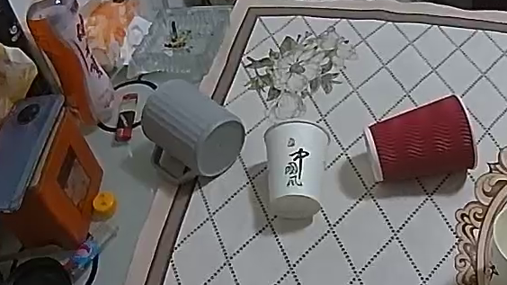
The grey mug is the target; the vertical direction the bottle needs to travel in the image is down.
The grey mug is placed, relative to the red ribbed cup, to the left in this shot.
To place the bottle at the grey mug, the robot would have to move it horizontally to the right in the image.
To get to the spot where the orange box at (46, 182) is, the grey mug at (191, 141) should go, by the camera's axes, 5.7 in left, 1.8 in down and 2.7 in back.
The answer for where the bottle is vertically in the image relative to the red ribbed cup is up.
